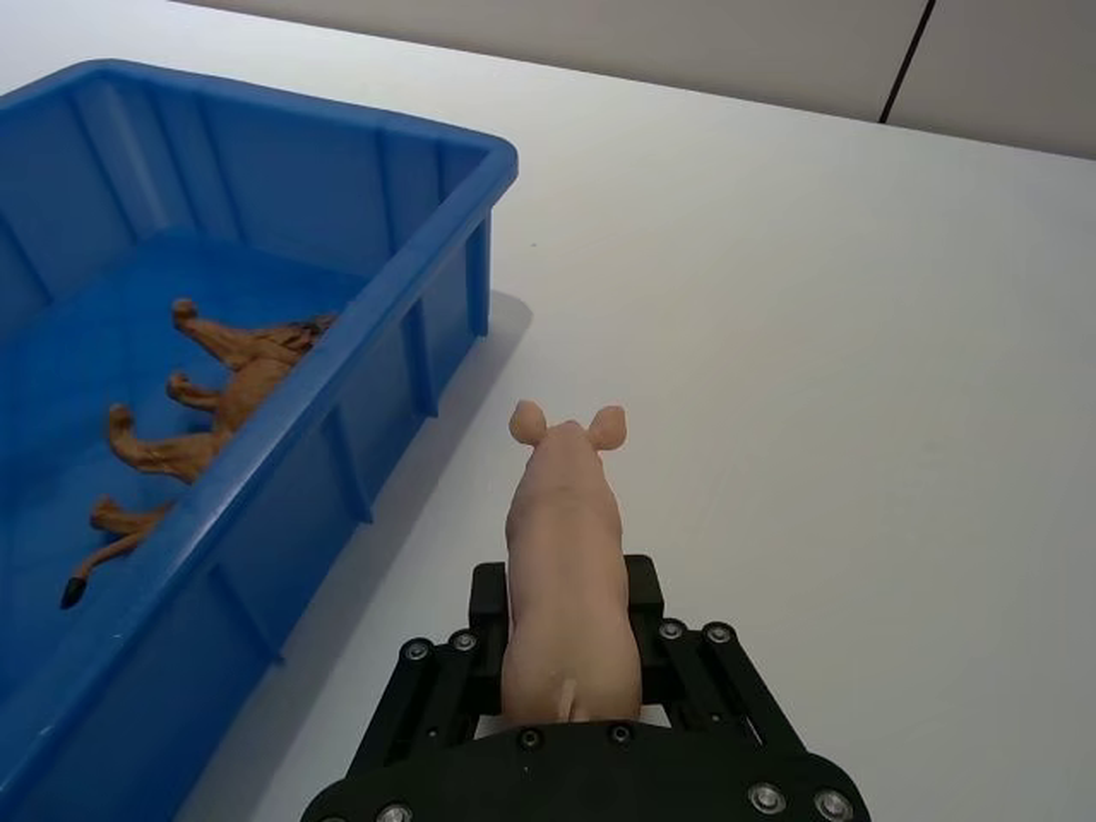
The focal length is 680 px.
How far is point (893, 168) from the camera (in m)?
0.385
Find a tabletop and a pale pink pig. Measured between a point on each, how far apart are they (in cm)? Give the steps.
Tabletop: at (891, 379), depth ~ 26.7 cm
Pale pink pig: at (565, 548), depth ~ 15.0 cm
Gap in the image plane ~ 14.0 cm
Depth gap = 26.7 - 15.0 = 11.7 cm
Distance = sqrt(gap in the image plane**2 + depth gap**2) = sqrt(14.0**2 + 11.7**2) = 18.2 cm
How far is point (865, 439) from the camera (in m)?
0.244
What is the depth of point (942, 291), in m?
0.308
